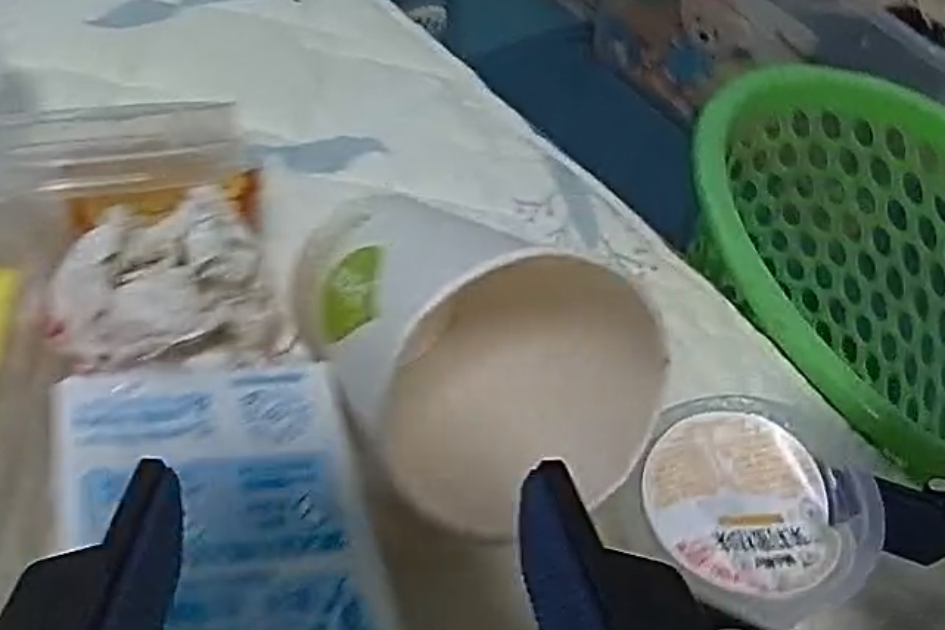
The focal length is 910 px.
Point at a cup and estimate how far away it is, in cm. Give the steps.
Location: (531, 345)
Edge pixels: (418, 509), (510, 238)
Size in pixels = √((510 - 418)² + (509 - 238)²) = 286 px
Real size ≈ 5.9 cm
Distance = focal length · real size / size in pixels = 910 · 5.9 / 286 = 18.8 cm
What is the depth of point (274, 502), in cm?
18.2
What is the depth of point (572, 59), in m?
0.98
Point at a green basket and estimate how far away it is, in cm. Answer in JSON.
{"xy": [923, 279], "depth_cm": 45.8}
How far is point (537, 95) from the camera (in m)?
0.92
